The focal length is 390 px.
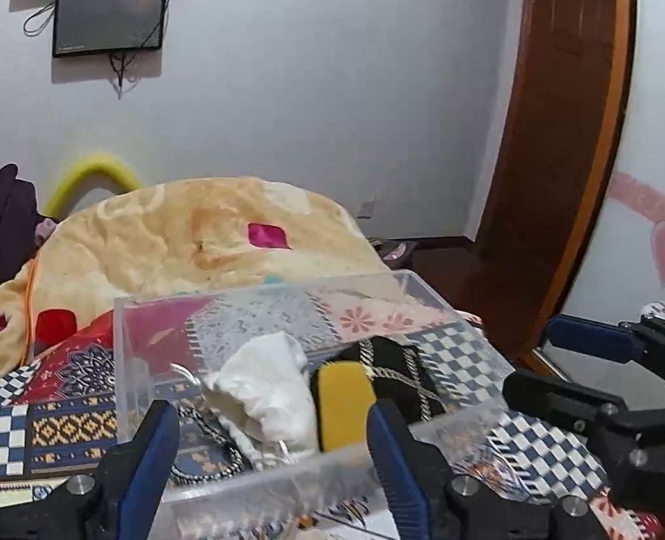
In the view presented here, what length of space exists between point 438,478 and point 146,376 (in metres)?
0.260

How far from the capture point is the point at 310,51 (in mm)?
1472

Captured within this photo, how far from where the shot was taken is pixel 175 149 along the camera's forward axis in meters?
1.398

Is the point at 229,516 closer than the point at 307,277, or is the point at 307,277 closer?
the point at 229,516

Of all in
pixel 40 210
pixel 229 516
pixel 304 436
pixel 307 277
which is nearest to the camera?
pixel 229 516

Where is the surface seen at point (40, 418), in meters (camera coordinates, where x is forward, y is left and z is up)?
(0.220, 0.218, -0.109)

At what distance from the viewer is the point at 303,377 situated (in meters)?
0.257

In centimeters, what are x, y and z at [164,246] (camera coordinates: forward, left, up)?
(70.0, 31.6, 5.0)

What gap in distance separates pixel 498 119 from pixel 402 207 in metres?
0.870

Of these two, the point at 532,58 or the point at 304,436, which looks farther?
the point at 532,58

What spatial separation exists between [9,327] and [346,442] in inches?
20.75

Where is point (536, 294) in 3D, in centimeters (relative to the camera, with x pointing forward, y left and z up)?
(203.3, -116.8, -11.2)

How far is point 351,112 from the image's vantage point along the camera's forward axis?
1707 mm

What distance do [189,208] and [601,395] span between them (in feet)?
2.509

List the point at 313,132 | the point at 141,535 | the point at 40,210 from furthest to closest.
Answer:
the point at 313,132
the point at 40,210
the point at 141,535

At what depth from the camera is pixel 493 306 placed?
77.02 inches

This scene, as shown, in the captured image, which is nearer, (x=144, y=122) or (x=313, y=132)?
(x=144, y=122)

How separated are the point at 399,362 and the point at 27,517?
0.261 metres

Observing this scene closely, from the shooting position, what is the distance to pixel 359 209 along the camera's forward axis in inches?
78.67

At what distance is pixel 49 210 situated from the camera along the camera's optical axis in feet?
3.957

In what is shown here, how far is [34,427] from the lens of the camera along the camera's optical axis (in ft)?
0.697

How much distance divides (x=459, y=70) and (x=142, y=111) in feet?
5.242

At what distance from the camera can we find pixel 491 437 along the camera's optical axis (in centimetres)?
29.2
